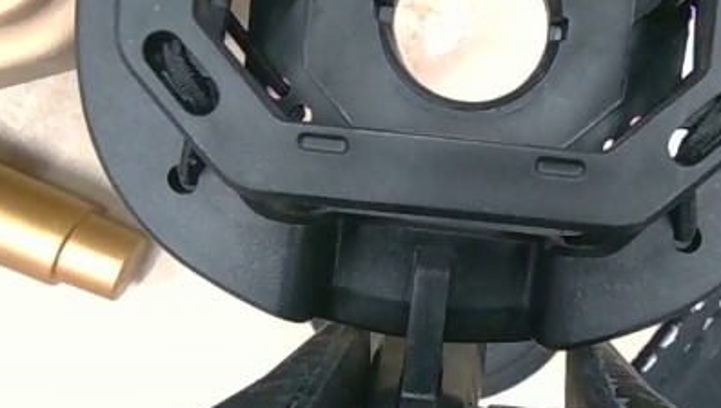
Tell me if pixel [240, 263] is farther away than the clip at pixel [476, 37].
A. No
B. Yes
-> A
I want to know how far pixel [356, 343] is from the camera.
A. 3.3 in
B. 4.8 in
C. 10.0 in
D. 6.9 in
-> B
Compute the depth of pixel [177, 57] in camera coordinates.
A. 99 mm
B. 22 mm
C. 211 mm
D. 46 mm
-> A
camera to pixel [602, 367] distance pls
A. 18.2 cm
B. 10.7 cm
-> B
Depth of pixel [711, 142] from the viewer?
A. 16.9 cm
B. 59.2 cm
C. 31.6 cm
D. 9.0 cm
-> D
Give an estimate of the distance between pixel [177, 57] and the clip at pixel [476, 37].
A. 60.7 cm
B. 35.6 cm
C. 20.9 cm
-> C
